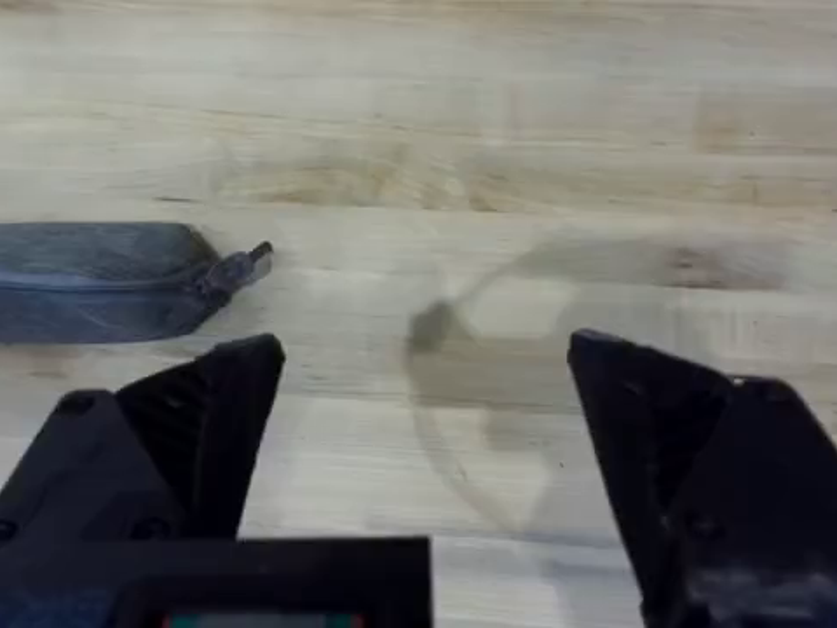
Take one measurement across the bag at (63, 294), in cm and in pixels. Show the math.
Physical span ≈ 8.0 cm
Edge pixels: (63, 222), (63, 342)
Span in pixels = 342 - 222 = 120 px
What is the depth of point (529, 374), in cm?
43.5
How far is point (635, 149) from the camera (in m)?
0.430
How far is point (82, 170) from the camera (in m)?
0.467
